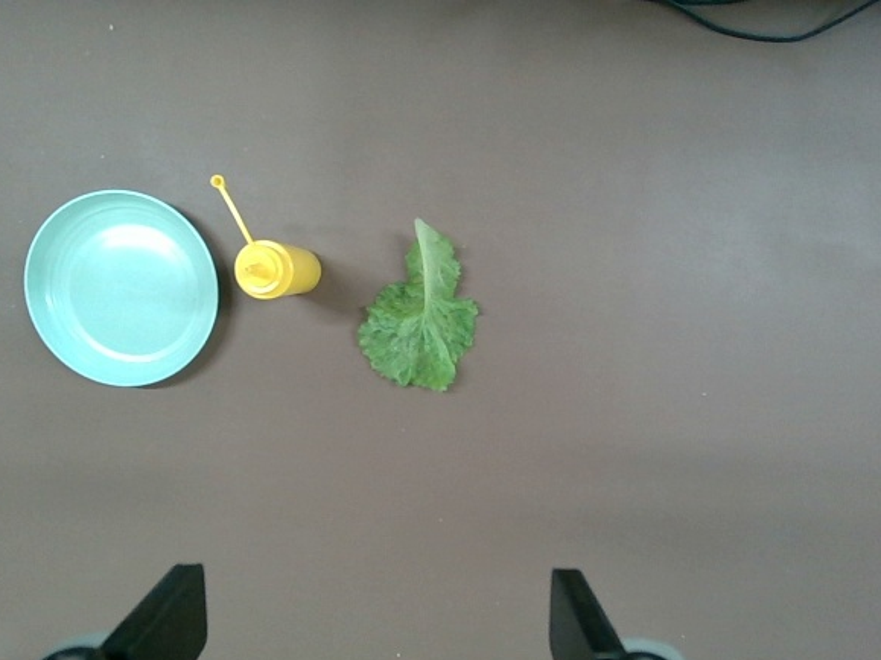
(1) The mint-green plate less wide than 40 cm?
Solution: yes
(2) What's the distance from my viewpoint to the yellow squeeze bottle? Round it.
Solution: 47 cm
